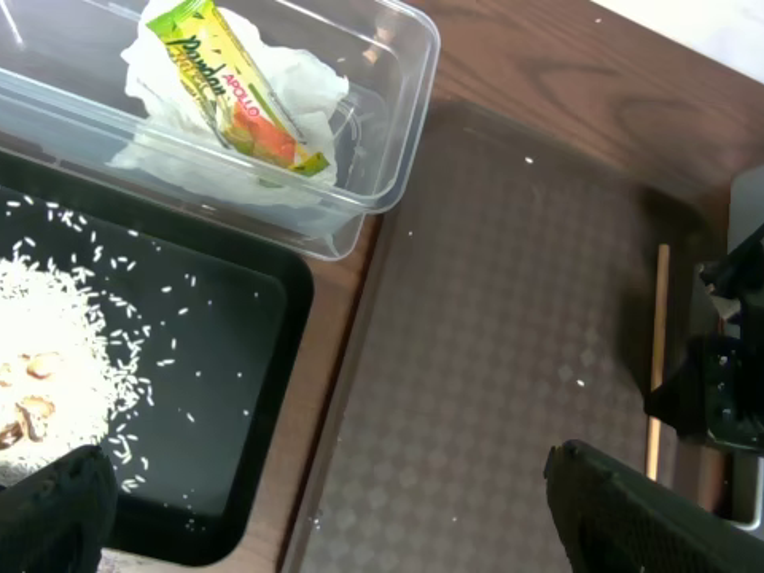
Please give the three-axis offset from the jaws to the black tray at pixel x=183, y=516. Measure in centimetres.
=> left 8.7, down 19.1, forward 14.9
